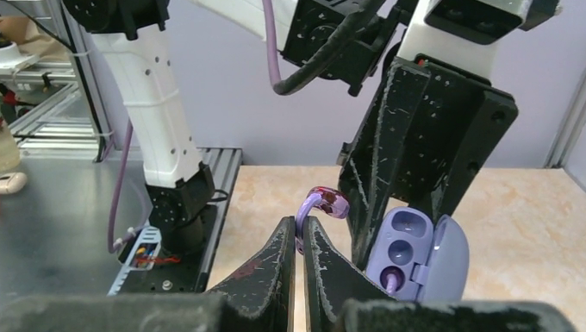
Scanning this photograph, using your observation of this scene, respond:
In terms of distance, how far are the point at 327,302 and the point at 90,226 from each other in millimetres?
680

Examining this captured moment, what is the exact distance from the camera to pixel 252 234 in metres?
0.631

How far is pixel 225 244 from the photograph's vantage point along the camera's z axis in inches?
24.08

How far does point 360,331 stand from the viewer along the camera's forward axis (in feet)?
0.103

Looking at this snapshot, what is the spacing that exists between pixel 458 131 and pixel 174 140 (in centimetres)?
35.8

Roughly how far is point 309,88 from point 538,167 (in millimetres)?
583

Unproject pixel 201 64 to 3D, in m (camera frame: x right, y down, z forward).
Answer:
(-0.182, -0.203, 0.757)

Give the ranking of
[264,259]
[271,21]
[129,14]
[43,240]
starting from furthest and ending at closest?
[43,240]
[129,14]
[271,21]
[264,259]

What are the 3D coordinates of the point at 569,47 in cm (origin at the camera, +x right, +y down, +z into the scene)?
(54.5, -23.3, 70.7)

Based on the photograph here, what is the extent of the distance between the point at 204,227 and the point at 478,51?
528mm

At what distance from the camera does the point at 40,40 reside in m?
1.275

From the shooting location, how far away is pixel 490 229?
62.7 centimetres

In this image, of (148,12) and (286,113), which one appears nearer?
(148,12)

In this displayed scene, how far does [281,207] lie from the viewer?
688 mm

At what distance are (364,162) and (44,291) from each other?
1.704 feet

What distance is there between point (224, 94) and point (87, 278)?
16.72 inches

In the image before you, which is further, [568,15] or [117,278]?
[568,15]

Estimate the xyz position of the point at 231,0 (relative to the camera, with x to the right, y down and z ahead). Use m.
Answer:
(-0.053, -0.144, 0.329)

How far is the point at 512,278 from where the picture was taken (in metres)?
0.538

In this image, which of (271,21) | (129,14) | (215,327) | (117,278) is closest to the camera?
(215,327)

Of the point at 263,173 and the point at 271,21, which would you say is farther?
the point at 263,173

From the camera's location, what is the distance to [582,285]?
525 mm

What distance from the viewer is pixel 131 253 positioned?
59.2cm
